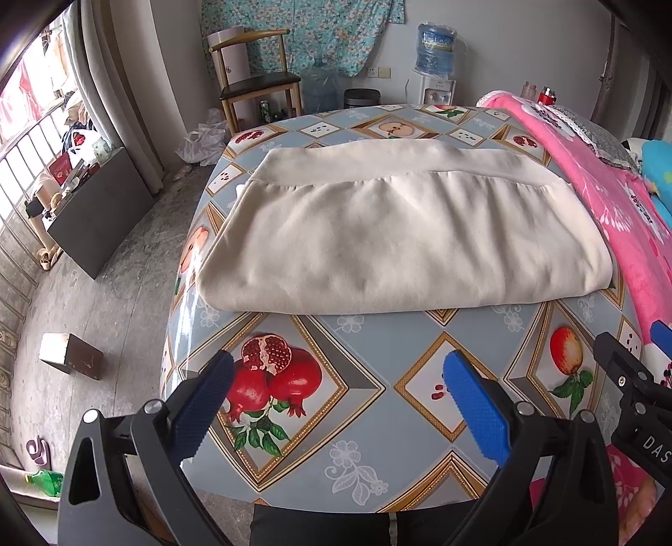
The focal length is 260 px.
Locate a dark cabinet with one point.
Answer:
[98,214]

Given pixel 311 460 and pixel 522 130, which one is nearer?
pixel 311 460

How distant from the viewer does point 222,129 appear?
120.5 cm

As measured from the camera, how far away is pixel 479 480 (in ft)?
0.434

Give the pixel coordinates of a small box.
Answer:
(71, 355)

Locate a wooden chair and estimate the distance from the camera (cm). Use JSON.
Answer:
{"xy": [256, 84], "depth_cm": 93.7}

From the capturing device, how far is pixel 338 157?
1.018 ft

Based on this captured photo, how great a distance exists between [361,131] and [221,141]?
1.194 meters

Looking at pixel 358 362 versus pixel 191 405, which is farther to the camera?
pixel 358 362

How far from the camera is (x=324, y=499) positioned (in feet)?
0.461

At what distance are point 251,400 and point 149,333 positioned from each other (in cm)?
78.9

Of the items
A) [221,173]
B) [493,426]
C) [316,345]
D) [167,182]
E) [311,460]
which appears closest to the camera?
[493,426]

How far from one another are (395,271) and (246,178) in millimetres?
266

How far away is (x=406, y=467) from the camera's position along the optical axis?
0.148 meters

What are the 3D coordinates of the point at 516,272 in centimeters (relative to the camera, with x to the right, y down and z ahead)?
(17.0, -0.9, 20.0)

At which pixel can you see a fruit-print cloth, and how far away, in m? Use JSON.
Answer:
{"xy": [378, 344], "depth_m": 0.203}

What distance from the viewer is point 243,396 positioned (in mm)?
184

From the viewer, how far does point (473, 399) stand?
7.9 cm

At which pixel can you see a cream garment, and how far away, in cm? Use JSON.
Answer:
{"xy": [399, 235], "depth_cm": 23.6}

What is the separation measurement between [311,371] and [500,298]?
0.584 ft

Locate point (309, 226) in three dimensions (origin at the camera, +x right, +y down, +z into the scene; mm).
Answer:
(-26, -54, 245)

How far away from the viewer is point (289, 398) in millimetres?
182
